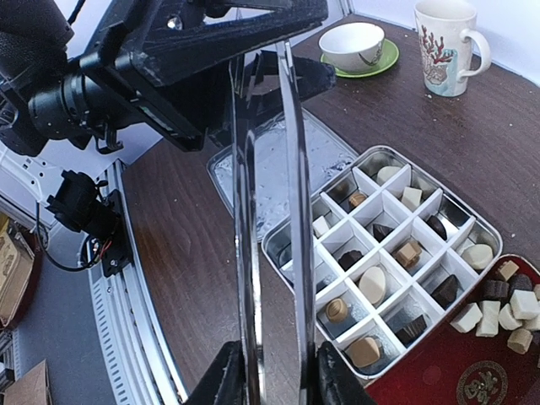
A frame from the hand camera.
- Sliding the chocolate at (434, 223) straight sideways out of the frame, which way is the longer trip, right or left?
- Left.
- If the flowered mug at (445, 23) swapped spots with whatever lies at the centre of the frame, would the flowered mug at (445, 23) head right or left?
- Left.
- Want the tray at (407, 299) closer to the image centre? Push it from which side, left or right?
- Right.
